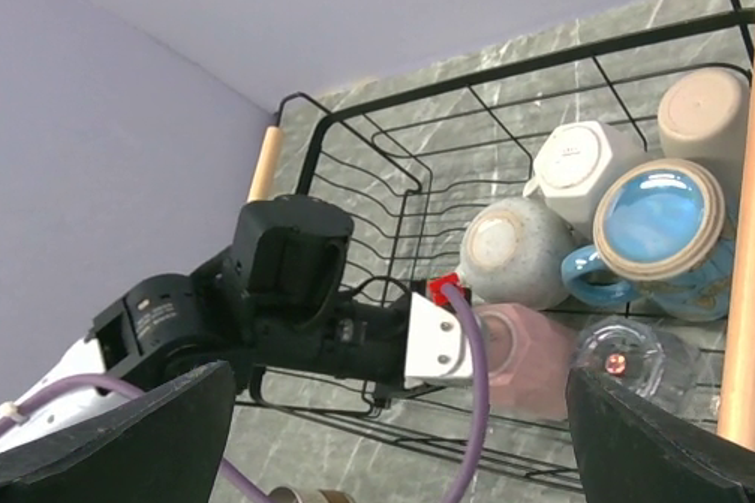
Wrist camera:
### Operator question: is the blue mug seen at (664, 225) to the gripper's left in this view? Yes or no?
no

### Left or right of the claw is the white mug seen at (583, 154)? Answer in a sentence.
To bring the tool in line with the white mug seen at (583, 154), nudge it right.

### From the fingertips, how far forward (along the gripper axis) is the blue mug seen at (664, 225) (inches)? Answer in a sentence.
Measured along the approach axis, the fingertips are short of the blue mug seen at (664, 225) by 7.6 inches.

